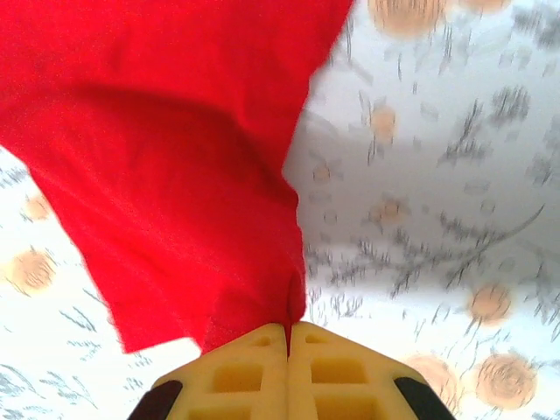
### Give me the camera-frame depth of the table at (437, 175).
It's about 17.5 cm away.

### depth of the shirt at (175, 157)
About 17.8 cm from the camera.

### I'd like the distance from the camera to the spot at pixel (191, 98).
It's about 18.5 cm away.

